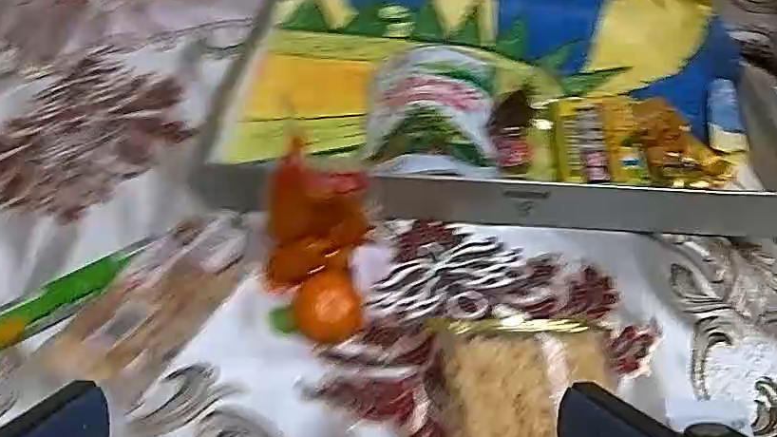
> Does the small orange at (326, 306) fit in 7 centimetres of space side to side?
yes
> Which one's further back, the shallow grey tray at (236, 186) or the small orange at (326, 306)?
the shallow grey tray
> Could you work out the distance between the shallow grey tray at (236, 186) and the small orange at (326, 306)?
10.5 centimetres
